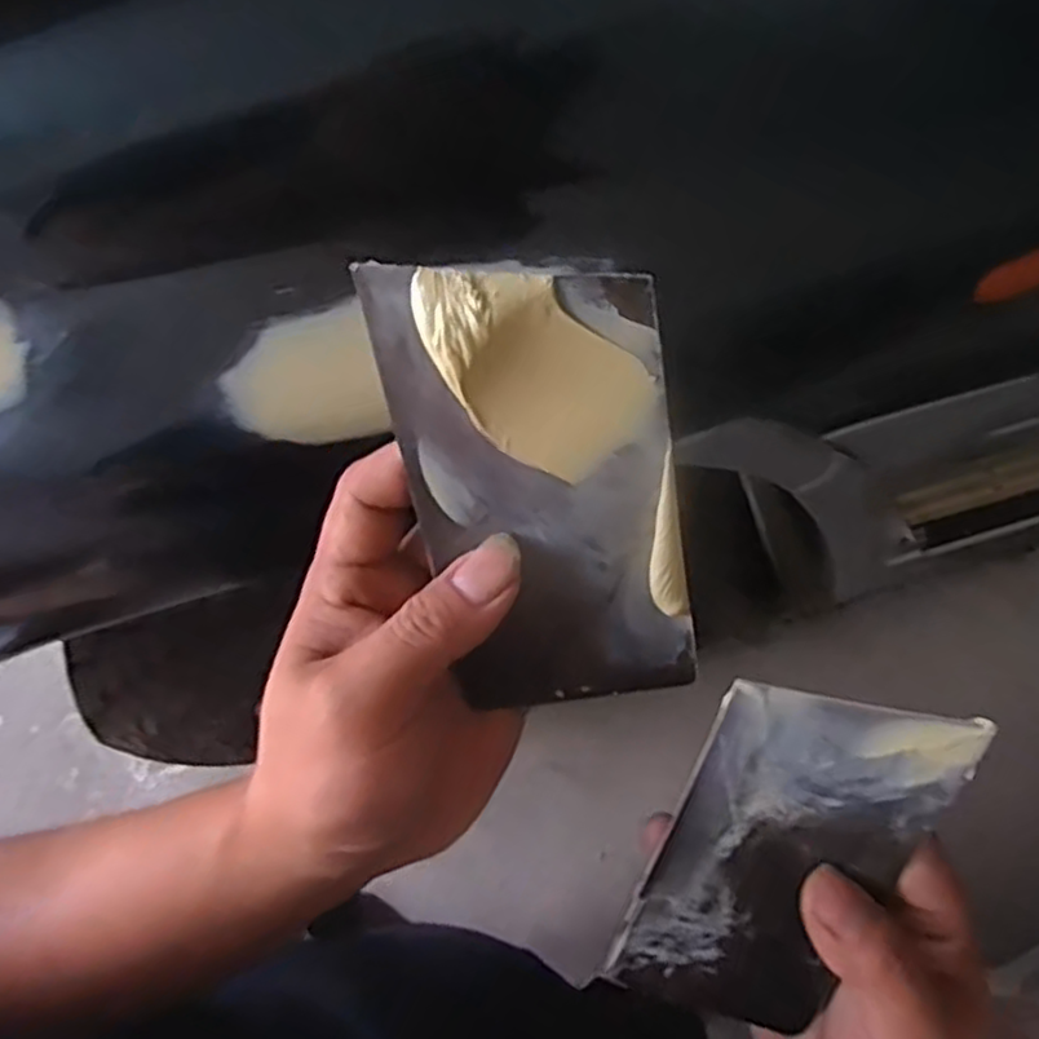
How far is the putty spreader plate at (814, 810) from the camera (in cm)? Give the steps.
Opposite edges: (864, 703), (722, 1016)
True span: about 10.8 cm
Apparent span = sqrt((864 - 722)^2 + (1016 - 703)^2) = 344 px
Focal length: about 860 px
Distance = focal length * true span / apparent span = 860 * 10.8 / 344 = 27.0 cm
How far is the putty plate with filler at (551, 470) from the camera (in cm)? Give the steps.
Opposite edges: (498, 267), (551, 703)
True span: about 12.4 cm
Apparent span = sqrt((551 - 498)^2 + (703 - 267)^2) = 439 px
Distance = focal length * true span / apparent span = 860 * 12.4 / 439 = 24.3 cm
